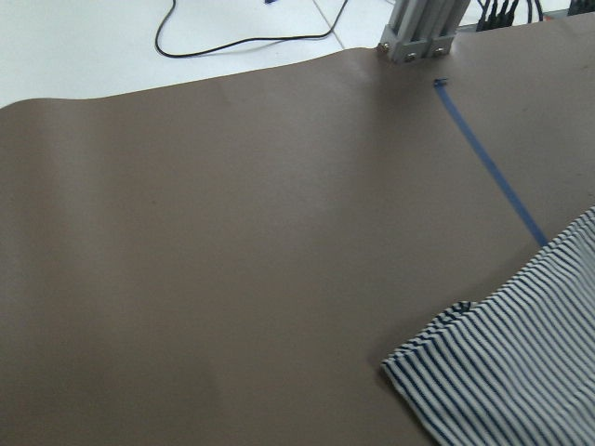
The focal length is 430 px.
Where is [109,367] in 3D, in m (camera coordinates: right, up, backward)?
(-0.113, -0.085, -0.259)

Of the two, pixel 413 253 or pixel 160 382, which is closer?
pixel 160 382

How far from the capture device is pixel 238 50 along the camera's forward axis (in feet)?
1.87

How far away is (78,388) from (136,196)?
0.14 meters

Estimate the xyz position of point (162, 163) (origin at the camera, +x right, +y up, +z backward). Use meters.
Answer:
(-0.106, 0.048, -0.337)

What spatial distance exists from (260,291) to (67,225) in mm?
143

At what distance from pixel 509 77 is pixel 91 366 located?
447 mm

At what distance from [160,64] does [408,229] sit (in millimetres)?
389

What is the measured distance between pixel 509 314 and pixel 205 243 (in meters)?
0.22

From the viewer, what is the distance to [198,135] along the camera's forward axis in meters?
0.35

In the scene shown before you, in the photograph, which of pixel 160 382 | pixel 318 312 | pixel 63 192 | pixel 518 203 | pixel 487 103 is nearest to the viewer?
pixel 160 382

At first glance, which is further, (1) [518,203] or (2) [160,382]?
(1) [518,203]

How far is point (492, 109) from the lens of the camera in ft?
1.34

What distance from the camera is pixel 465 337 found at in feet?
0.94

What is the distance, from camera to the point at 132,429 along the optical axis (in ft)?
0.80

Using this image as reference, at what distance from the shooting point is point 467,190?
0.36 meters

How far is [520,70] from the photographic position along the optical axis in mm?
444

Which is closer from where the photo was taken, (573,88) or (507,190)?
(507,190)

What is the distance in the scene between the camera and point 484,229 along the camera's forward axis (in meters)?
0.34

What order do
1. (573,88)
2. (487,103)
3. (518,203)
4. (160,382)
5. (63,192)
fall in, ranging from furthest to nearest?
(573,88)
(487,103)
(518,203)
(63,192)
(160,382)

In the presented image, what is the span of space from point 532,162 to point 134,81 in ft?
1.45

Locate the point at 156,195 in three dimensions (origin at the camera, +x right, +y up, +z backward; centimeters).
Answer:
(-10.5, 2.2, -32.3)

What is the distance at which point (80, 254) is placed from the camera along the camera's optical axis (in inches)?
11.53
